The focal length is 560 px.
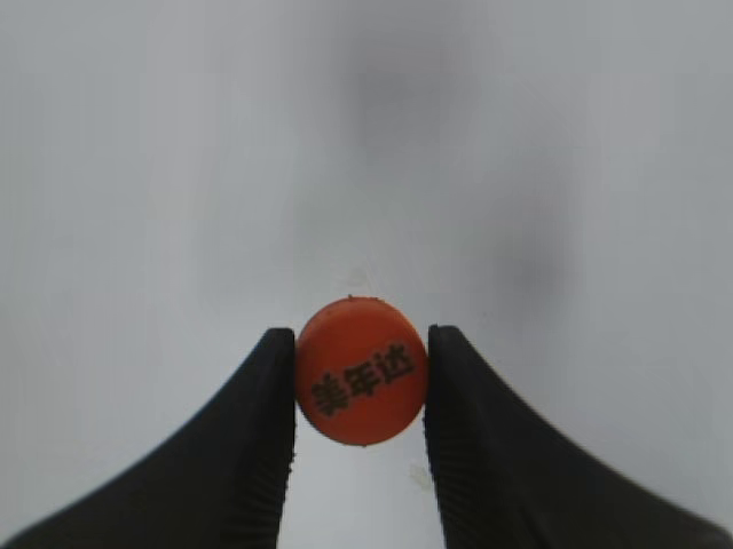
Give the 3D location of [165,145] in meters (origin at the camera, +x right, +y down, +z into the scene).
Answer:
(-0.077, -0.041, 0.213)

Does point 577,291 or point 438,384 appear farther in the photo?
point 577,291

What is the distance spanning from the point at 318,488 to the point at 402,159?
131 millimetres

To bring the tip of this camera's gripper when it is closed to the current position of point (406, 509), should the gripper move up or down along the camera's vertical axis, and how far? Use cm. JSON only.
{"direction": "down", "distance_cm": 7.3}

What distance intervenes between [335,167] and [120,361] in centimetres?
11.1

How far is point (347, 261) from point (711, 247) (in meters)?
0.137

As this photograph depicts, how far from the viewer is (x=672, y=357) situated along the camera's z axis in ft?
0.704

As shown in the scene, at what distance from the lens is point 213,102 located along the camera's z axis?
0.698 feet

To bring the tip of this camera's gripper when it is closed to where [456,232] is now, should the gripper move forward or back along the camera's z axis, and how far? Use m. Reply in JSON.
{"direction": "forward", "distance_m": 0.093}

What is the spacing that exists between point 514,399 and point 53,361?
0.194 meters

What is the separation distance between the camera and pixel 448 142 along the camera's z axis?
0.697 ft

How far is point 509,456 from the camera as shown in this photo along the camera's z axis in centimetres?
7.3

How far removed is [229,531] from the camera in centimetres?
6.1

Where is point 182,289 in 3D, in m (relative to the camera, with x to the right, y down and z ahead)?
(-0.071, 0.014, 0.216)

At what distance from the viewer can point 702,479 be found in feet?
0.709

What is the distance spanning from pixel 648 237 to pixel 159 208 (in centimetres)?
18.5

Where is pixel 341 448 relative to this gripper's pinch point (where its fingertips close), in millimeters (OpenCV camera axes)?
(-9, 50, 96)

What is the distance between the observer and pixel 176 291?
21.6cm

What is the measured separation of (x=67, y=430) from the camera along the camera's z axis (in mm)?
218

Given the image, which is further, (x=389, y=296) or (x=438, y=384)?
(x=389, y=296)

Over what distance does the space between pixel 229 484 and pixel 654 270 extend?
0.193 metres

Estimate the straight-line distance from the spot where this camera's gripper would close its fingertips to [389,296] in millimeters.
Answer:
95

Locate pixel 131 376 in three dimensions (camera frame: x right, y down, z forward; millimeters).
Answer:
(-91, 48, 217)

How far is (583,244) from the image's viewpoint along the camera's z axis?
0.213 meters

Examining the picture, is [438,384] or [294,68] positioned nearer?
[438,384]
